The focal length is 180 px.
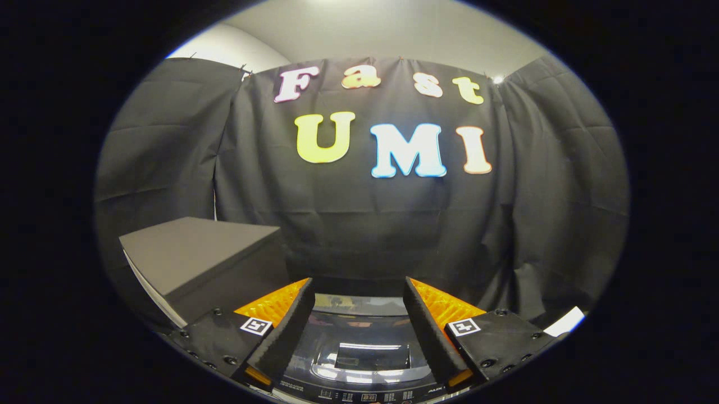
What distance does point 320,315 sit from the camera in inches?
13.33

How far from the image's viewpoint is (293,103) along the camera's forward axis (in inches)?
33.55

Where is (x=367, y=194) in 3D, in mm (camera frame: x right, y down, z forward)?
(13, -84, 870)

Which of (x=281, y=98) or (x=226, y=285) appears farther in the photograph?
(x=281, y=98)

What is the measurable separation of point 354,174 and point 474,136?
694 mm

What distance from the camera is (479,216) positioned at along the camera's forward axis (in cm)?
81.0

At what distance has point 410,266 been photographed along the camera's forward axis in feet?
2.876

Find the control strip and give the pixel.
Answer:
(368, 396)

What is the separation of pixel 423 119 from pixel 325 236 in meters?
0.866

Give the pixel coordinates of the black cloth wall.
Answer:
(533, 224)

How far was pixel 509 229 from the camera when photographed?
2.453 ft

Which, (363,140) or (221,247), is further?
(363,140)

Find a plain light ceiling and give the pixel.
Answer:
(359,28)

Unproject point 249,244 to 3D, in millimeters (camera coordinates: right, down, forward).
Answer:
(-200, 69, 268)

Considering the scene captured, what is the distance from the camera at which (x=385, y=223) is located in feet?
2.838

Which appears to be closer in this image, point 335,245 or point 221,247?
point 221,247

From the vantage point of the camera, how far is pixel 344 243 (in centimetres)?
90.2

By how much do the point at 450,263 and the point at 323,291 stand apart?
2.387 feet

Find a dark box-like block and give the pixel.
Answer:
(196, 258)

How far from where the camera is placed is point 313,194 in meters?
0.906

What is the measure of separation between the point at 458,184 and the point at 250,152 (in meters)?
1.118
